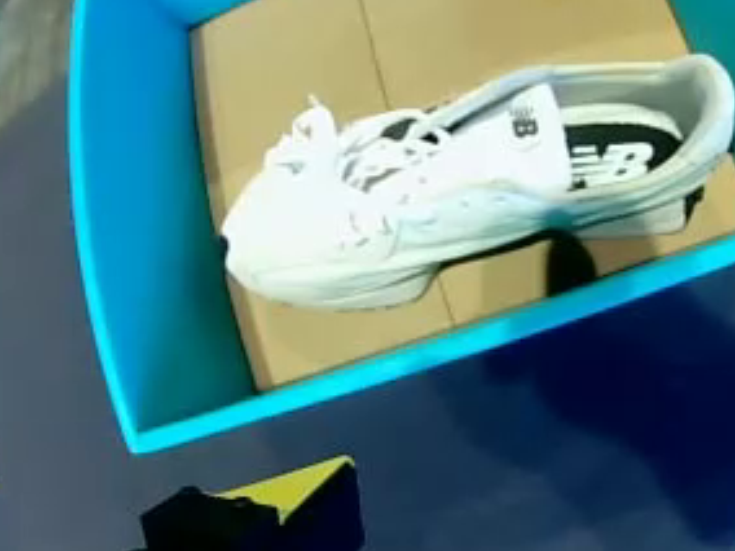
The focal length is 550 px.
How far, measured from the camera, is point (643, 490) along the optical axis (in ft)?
0.986

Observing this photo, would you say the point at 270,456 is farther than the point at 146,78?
Yes

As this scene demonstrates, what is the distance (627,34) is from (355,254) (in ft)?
0.768

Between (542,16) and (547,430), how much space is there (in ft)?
0.909

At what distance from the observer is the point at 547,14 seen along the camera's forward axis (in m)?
0.327

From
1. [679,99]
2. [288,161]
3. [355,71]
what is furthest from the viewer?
[355,71]

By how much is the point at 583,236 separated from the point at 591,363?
0.080 m

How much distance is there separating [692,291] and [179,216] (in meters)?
0.336

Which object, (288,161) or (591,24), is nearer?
(288,161)

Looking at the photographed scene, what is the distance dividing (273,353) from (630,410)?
23.8 centimetres

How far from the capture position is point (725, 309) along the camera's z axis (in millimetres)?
291

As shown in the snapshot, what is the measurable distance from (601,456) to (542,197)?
190 mm

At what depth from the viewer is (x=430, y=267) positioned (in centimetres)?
31.1

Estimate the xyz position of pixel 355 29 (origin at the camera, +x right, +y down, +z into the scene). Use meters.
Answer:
(-0.018, -0.172, 0.364)

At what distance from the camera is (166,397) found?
0.902 ft

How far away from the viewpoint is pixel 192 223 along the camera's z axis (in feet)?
1.177

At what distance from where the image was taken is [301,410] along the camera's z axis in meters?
0.365

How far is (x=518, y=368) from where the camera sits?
1.071ft

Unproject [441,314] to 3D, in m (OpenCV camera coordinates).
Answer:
(0.046, 0.024, 0.338)

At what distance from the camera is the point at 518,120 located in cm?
23.2

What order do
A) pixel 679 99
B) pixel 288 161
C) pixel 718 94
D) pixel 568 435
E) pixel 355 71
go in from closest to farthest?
pixel 718 94 → pixel 679 99 → pixel 288 161 → pixel 568 435 → pixel 355 71

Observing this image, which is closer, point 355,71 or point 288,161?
point 288,161

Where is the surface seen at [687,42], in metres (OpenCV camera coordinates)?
(0.204, -0.162, 0.297)
